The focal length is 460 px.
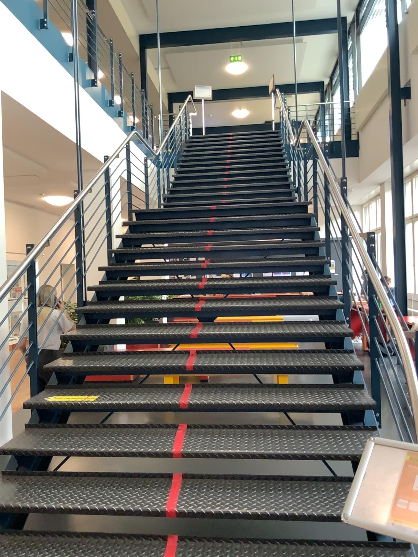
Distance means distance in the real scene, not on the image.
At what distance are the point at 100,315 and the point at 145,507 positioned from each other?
1.84 m

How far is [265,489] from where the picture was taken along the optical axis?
2375mm

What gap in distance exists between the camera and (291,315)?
142 inches

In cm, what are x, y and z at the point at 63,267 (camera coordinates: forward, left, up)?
(366, 115, 4)

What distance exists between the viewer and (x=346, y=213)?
3135 millimetres

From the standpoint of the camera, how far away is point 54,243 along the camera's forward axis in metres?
3.53

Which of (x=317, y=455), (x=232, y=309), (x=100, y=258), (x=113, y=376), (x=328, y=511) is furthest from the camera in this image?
(x=100, y=258)

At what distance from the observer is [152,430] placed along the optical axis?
275cm

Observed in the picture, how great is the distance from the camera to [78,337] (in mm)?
3699

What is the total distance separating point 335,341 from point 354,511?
208 centimetres

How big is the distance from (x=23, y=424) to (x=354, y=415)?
2.05 m

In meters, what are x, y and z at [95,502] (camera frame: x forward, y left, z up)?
(2.29, 0.56, -1.14)

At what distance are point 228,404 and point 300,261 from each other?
1.90 metres

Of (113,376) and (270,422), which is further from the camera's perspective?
(113,376)

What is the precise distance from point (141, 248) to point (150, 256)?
0.66 ft

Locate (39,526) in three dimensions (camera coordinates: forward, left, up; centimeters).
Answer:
(234, 85, -129)

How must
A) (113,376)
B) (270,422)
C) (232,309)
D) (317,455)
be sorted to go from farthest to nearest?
(232,309) > (113,376) > (270,422) > (317,455)

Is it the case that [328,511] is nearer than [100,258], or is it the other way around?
[328,511]

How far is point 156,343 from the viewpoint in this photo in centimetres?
348

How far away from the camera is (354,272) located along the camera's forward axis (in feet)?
12.1

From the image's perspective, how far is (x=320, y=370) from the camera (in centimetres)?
313

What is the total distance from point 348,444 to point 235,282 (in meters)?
1.87
